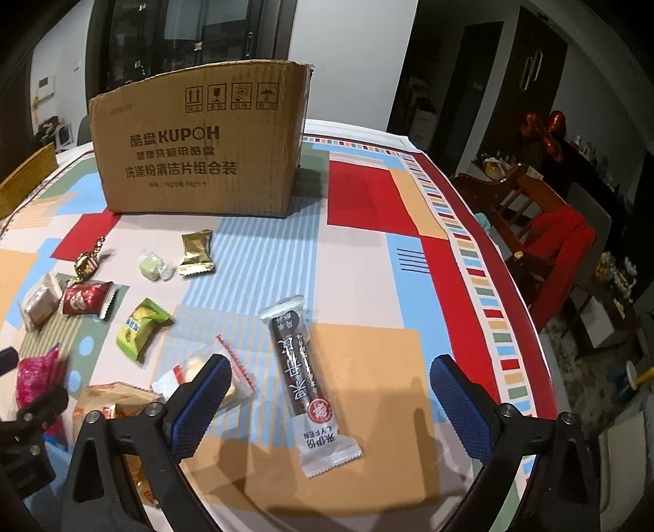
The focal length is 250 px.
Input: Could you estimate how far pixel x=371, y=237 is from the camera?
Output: Roughly 0.245 m from the viewpoint.
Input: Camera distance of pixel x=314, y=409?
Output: The camera is 0.119 m from pixel x=314, y=409.
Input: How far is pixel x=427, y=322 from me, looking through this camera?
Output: I'd estimate 0.186 m.
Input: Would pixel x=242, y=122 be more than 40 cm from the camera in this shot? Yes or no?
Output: no
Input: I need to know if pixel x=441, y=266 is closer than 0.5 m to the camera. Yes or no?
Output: yes
